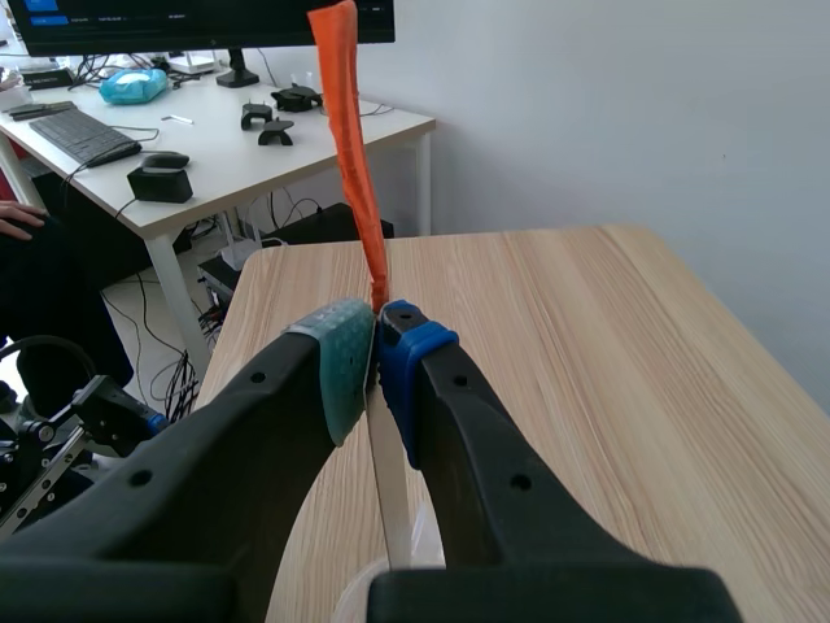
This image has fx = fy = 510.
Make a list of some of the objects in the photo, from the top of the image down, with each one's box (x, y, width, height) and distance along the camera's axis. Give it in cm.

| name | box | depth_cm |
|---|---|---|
| black plastic part | [217, 47, 42, 41] | 147.1 |
| blue wipes package | [100, 69, 67, 36] | 134.3 |
| small black box | [22, 69, 52, 22] | 154.0 |
| white desk | [0, 77, 436, 301] | 97.5 |
| black plastic part | [271, 84, 52, 29] | 122.7 |
| black plastic part | [241, 104, 33, 27] | 114.1 |
| black keyboard | [30, 110, 111, 57] | 106.5 |
| black plastic part | [258, 118, 36, 29] | 105.6 |
| black computer mouse | [143, 152, 46, 18] | 92.0 |
| small black box | [127, 167, 66, 37] | 84.4 |

